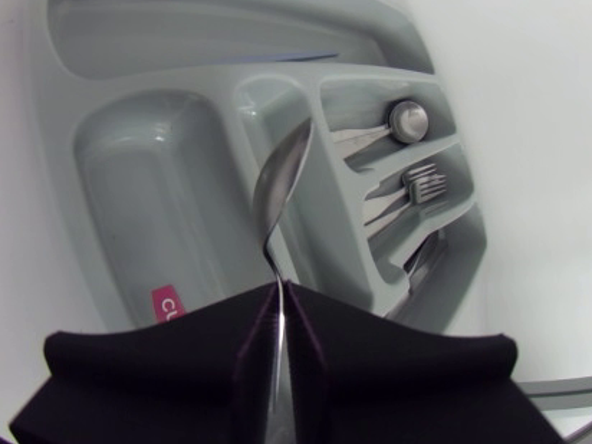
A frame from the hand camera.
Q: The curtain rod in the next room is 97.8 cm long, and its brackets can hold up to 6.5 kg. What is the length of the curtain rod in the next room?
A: The curtain rod is 97.8 cm long.
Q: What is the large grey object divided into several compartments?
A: A cutlery tray
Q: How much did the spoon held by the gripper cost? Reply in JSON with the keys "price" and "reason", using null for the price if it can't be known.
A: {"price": null, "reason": "The photo can't tell what the spoon cost."}
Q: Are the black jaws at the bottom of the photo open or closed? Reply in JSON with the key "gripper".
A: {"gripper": "closed"}
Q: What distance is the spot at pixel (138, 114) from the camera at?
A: It's about 10.8 centimetres away.
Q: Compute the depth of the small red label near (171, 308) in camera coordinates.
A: That's 13.1 centimetres.
